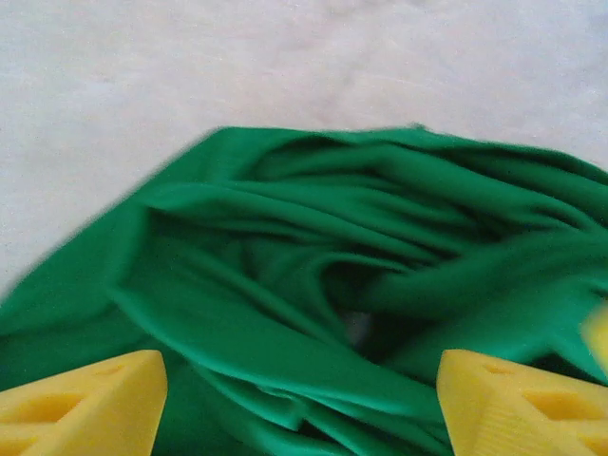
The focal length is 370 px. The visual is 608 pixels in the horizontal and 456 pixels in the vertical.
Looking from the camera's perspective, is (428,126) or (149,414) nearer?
(149,414)

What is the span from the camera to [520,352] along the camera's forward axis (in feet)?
0.361

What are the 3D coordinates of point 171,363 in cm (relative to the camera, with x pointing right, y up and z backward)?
(-5.4, -5.7, -15.8)

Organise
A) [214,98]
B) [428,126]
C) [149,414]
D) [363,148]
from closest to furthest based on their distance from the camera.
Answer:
[149,414]
[363,148]
[214,98]
[428,126]

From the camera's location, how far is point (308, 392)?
115 millimetres

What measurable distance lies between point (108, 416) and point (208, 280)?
0.072m

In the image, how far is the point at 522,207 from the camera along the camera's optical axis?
14.3 centimetres

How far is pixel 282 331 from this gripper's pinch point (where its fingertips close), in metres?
0.036

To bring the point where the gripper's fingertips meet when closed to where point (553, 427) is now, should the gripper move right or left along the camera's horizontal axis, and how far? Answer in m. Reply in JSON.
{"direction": "right", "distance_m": 0.039}

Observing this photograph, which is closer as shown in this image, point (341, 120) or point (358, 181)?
point (358, 181)

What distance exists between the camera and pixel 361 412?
0.120m

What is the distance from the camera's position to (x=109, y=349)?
0.516 ft

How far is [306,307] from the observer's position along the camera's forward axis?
0.146 m

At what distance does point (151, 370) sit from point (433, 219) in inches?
4.73

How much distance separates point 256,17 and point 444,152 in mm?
133

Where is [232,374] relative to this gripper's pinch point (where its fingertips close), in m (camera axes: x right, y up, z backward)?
(-0.021, -0.010, -0.022)

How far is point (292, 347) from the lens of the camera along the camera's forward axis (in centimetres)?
12.4

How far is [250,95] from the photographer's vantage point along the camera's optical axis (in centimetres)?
20.4

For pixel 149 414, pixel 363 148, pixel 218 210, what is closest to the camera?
pixel 149 414

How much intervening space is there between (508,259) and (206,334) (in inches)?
4.39

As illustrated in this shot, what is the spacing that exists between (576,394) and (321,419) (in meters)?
0.080

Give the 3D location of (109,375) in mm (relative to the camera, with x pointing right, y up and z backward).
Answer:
(-39, -30, -76)

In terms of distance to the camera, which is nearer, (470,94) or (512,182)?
(512,182)

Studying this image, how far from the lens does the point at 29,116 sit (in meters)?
0.167

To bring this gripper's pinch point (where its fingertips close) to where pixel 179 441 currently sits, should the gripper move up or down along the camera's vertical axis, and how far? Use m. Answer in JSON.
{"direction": "down", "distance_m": 0.056}

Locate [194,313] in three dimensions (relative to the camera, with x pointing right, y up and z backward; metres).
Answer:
(-0.035, -0.029, -0.126)

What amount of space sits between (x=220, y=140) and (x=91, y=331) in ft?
0.343
